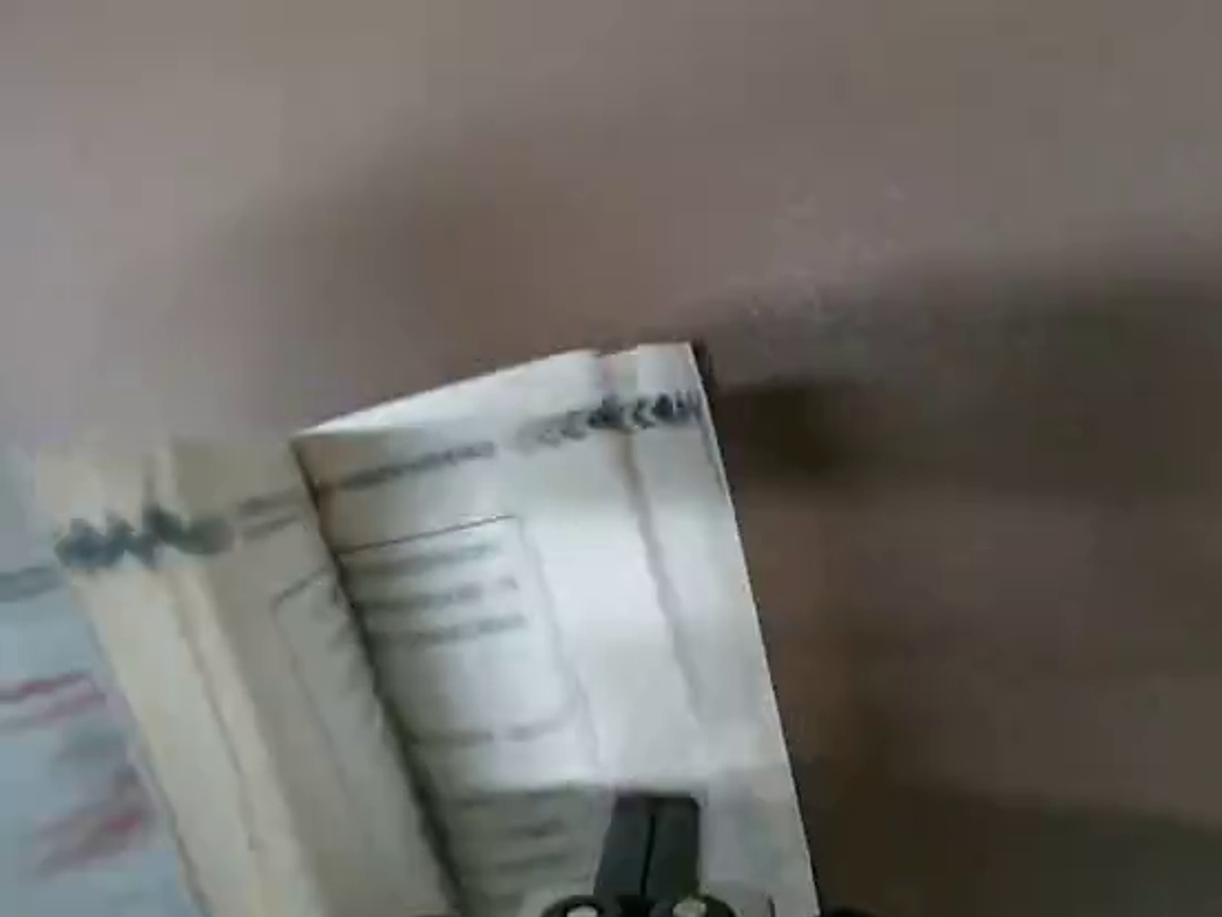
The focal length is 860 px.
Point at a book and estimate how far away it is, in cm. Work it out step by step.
Location: (430, 621)
Opposite edges: (143, 742), (756, 623)
Span in the image = sqrt((756 - 143)^2 + (742 - 623)^2) = 624 px
Real span ≈ 10.5 cm
Distance from the camera = focal length * real span / span in the image = 860 * 10.5 / 624 = 14.5 cm
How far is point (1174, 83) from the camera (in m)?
0.095
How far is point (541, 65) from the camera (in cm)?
14.8
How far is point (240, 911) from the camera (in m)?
0.144
